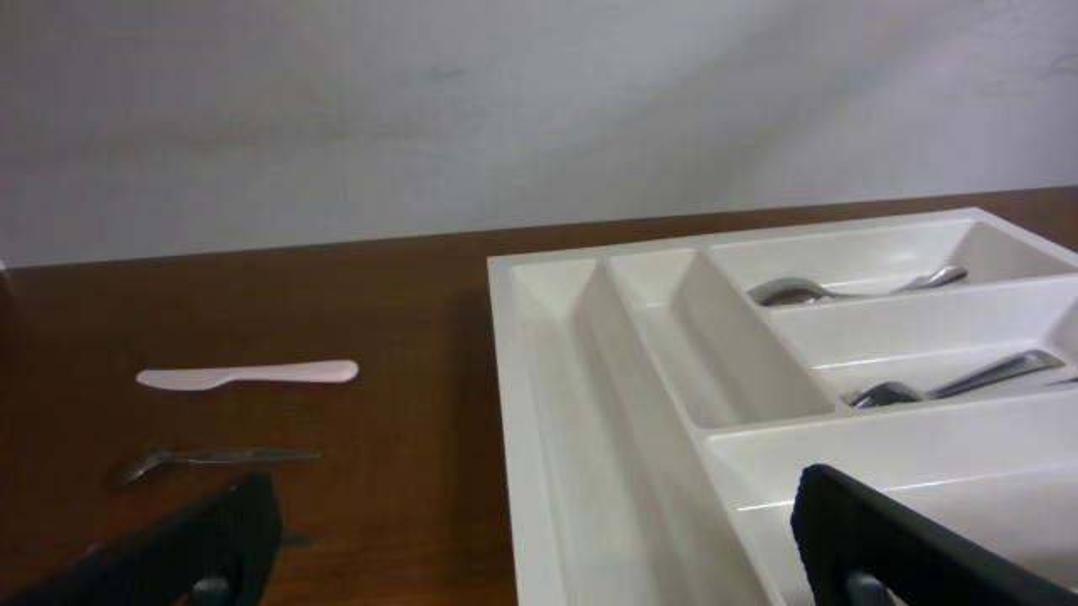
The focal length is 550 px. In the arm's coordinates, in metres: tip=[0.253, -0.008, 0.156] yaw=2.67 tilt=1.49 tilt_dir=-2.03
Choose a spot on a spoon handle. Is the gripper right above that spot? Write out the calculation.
Spoon handle: pixel (1035, 361)
Going straight down, the gripper lands: below the picture
Offset right in the picture ≈ 0.331 m
Offset up in the picture ≈ 0.237 m
Picture right, in the arm's axes = (cos(yaw), sin(yaw)) = (cos(2.67), sin(2.67)) = (-0.891, 0.454)
Picture up, in the arm's axes = (-sin(yaw), cos(yaw)) = (-0.454, -0.891)
Move = offset right × picture right + offset up × picture up = 0.331 × (-0.891, 0.454) + 0.237 × (-0.454, -0.891) = (-0.403, -0.061) m
New position = tip + move = (0.253, -0.008) + (-0.403, -0.061) = (-0.150, -0.069) m
Length of the move = √((-0.403)² + (-0.061)²) = 0.408 m
Lined up (within 0.02 m)? 0.408 ≥ 0.02, so no
